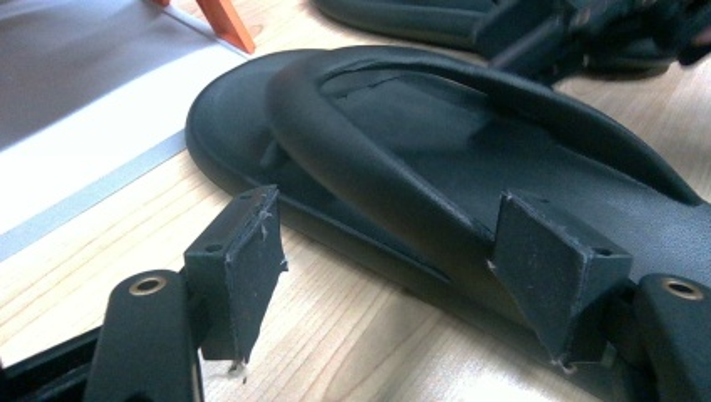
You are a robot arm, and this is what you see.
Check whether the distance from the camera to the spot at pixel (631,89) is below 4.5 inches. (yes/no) No
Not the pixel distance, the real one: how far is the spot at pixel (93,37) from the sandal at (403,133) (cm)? Approx. 24.1 centimetres
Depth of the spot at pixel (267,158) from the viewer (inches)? Approx. 6.9 inches
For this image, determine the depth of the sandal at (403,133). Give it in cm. Approx. 18.1 centimetres
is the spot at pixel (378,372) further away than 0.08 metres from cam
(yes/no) Yes
